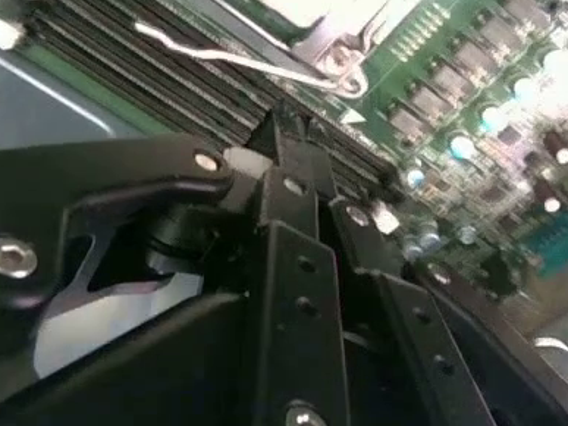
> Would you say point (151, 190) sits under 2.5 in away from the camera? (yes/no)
No.
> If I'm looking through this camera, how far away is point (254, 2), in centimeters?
18.3
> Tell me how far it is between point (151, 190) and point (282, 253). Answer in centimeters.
2.4
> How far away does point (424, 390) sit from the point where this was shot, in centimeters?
8.0
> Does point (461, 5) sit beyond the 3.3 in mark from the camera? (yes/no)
Yes.
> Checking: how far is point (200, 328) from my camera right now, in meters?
0.079
